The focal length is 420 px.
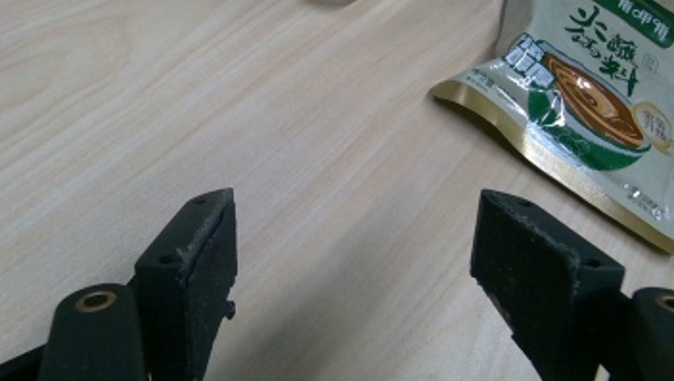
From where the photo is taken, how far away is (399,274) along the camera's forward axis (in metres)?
0.151

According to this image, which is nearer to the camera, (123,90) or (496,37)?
(123,90)

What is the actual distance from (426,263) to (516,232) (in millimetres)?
82

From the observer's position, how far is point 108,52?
0.540 ft

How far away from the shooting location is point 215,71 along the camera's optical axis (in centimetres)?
17.2

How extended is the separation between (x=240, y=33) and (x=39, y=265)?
122mm

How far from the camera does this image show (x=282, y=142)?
0.165m

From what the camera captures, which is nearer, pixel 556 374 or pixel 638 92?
pixel 556 374

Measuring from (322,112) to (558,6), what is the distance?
15.0cm

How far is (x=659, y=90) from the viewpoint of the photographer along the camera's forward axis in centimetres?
22.5

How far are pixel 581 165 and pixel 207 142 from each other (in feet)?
0.518

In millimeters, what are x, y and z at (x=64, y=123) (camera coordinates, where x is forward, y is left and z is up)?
(147, 100, 24)

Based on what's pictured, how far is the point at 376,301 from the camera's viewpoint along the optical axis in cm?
14.5

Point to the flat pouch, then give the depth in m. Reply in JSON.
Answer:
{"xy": [596, 108], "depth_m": 0.197}

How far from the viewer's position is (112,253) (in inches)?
5.17

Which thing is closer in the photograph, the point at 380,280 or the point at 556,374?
the point at 556,374

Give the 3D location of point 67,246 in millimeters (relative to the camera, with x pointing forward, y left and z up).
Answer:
(129, 86, -18)

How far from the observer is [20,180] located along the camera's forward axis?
13.5 cm
